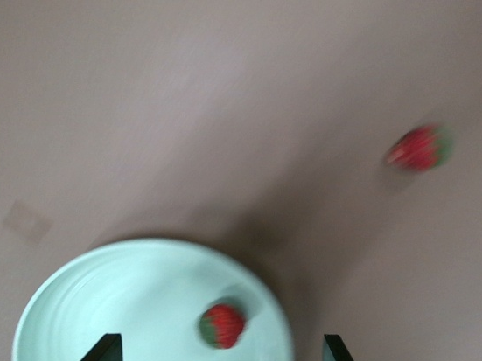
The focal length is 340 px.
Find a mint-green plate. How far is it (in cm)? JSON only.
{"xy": [146, 290], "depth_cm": 25.7}
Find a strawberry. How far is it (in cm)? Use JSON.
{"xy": [221, 323], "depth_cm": 23.0}
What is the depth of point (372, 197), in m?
0.26
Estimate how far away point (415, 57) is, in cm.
23.7
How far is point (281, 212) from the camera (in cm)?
25.5
